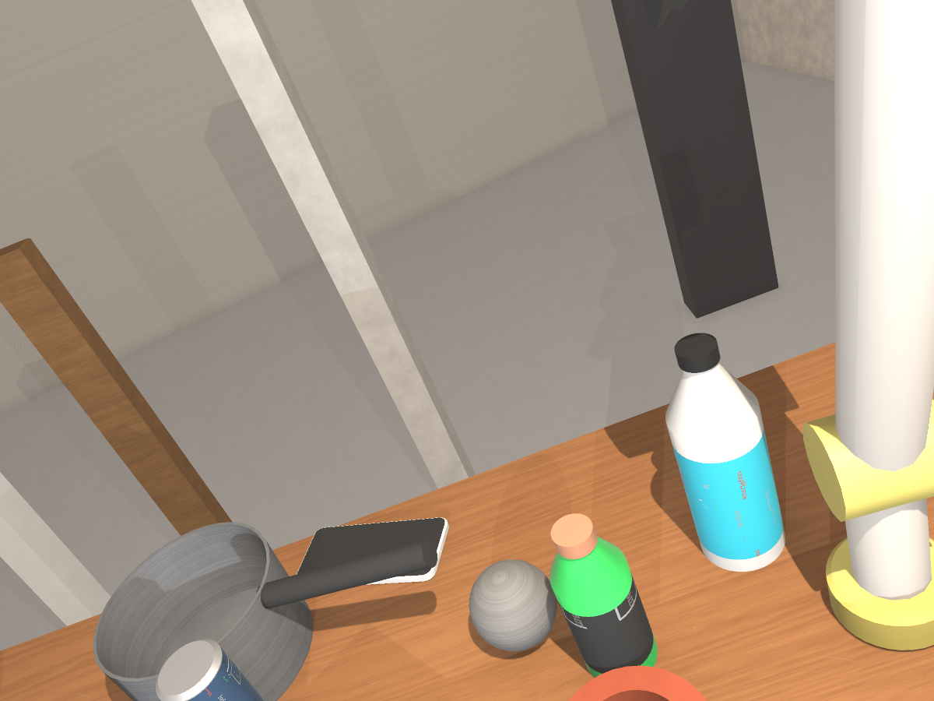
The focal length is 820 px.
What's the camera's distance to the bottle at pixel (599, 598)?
570 millimetres
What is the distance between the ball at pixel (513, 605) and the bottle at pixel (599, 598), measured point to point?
94 millimetres
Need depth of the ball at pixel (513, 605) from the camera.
640 millimetres
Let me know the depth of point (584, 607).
574 millimetres
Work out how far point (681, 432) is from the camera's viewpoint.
606 millimetres
